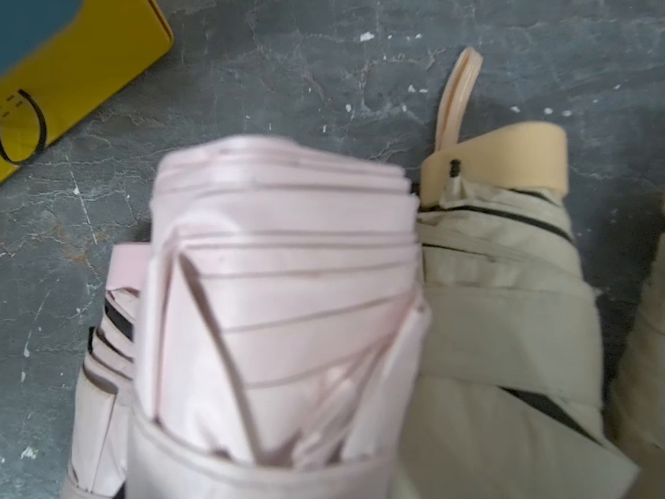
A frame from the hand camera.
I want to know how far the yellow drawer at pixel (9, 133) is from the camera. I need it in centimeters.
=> 18.4 cm
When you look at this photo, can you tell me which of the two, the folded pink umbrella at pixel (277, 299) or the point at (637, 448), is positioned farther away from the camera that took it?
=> the point at (637, 448)
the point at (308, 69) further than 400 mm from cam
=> no
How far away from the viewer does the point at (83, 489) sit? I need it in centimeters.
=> 13.7 cm
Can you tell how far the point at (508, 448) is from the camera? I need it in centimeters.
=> 13.2 cm
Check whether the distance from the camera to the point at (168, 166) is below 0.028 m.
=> no
